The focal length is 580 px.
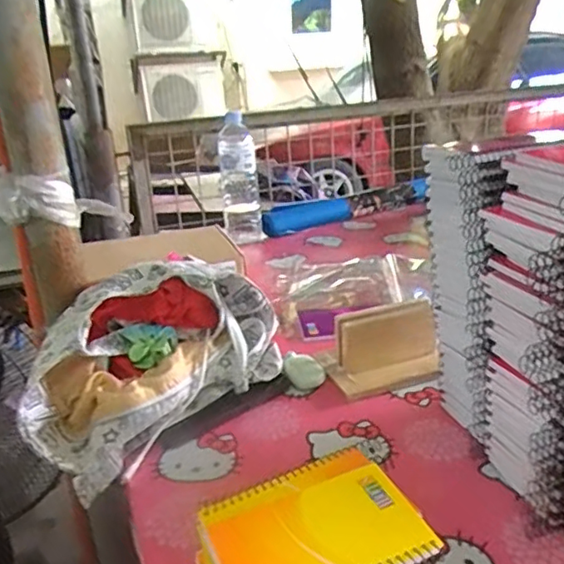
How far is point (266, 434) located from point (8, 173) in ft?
1.294

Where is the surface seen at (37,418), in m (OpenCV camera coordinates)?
(-0.241, 0.135, 0.571)

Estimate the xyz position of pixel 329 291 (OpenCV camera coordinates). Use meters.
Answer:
(0.079, 0.016, 0.957)

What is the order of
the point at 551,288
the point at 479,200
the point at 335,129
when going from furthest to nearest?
the point at 335,129 → the point at 479,200 → the point at 551,288

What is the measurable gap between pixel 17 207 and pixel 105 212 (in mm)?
99

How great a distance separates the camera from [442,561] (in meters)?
0.454

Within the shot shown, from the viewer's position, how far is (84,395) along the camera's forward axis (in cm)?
60.7

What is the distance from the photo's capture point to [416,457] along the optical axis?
0.567 metres

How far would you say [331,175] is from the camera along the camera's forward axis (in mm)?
1447

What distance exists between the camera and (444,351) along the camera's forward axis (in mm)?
619

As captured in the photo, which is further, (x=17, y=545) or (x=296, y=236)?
(x=17, y=545)

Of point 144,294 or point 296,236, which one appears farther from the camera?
point 296,236

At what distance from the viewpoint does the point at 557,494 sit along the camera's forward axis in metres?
0.466

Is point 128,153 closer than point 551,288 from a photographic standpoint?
No

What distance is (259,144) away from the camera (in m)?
1.334

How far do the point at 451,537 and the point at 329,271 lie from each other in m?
0.589

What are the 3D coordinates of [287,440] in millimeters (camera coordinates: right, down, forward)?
(6, 165, 604)

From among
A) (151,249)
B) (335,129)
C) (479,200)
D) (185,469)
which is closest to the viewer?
(479,200)

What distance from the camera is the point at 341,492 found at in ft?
1.325

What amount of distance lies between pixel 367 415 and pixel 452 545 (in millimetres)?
183

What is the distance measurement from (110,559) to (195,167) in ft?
2.908

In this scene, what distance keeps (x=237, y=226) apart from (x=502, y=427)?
0.794m

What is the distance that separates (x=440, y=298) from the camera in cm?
59.3
